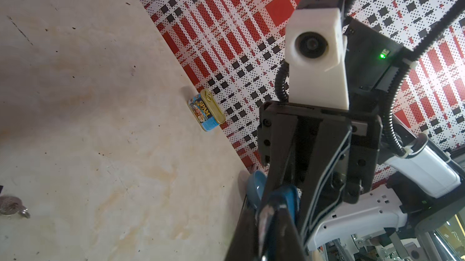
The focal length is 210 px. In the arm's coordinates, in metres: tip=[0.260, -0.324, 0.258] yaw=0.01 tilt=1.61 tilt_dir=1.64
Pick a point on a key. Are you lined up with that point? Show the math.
Key: at (13, 206)
Where the gripper would land, going straight down: below the image
Offset right in the image ~ -0.068 m
Offset up in the image ~ 0.087 m
Image right, in the arm's axes = (cos(yaw), sin(yaw)) = (cos(0.01), sin(0.01)) = (1.000, 0.010)
Image up, in the arm's axes = (-sin(yaw), cos(yaw)) = (-0.010, 1.000)
Move = offset right * image right + offset up * image up = -0.068 * (1.000, 0.010) + 0.087 * (-0.010, 1.000) = (-0.069, 0.086) m
Target = tip + move = (0.260, -0.324) + (-0.069, 0.086) = (0.191, -0.238) m
Length of the move = sqrt((-0.069)**2 + 0.086**2) = 0.110 m
Lined up (within 0.02 m)? 0.110 >= 0.02, so no
